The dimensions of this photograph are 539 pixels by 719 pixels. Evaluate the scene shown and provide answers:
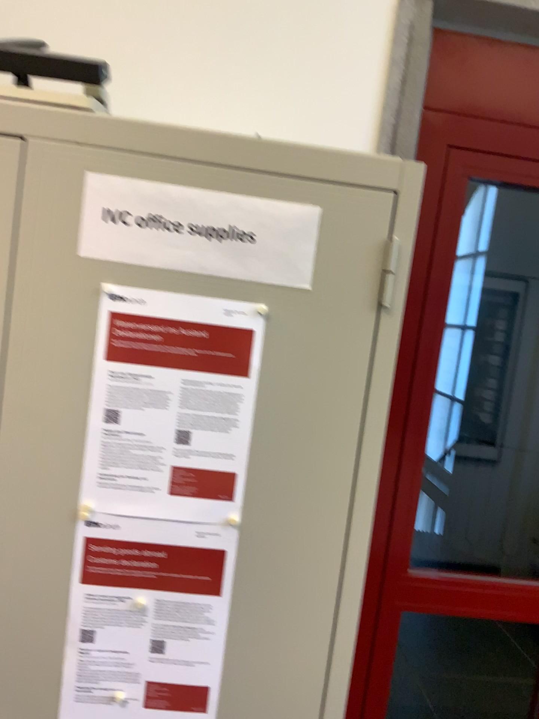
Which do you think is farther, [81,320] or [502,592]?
[502,592]

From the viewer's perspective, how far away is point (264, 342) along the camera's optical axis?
78 cm

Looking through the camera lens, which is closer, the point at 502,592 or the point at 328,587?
the point at 328,587

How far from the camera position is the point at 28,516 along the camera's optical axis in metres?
0.78

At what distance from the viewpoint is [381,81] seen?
1285 millimetres

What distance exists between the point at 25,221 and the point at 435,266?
946mm

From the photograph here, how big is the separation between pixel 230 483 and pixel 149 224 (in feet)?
1.15

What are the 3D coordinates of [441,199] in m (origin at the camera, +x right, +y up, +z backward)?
(0.39, 0.35, -1.37)

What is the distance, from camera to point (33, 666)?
2.61 feet

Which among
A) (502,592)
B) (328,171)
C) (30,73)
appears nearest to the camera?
(328,171)

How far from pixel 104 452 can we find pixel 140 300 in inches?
8.0

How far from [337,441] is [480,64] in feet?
3.41

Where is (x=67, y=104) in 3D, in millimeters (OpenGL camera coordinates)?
(-268, 330, -799)

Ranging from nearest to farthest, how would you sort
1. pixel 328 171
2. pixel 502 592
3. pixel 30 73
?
pixel 328 171 < pixel 30 73 < pixel 502 592

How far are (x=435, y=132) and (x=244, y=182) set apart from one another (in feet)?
2.59

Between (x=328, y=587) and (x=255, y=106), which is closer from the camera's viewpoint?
(x=328, y=587)

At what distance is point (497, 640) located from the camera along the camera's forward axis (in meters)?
3.34

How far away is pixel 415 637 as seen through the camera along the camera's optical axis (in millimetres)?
3289

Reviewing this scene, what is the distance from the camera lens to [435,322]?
1.44 m

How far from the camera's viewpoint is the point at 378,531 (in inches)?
55.9

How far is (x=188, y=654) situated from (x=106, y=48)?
3.78 feet

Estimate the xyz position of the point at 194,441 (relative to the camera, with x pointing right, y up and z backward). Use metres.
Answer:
(-0.10, -0.12, -0.79)

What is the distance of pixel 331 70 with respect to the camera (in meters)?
1.28
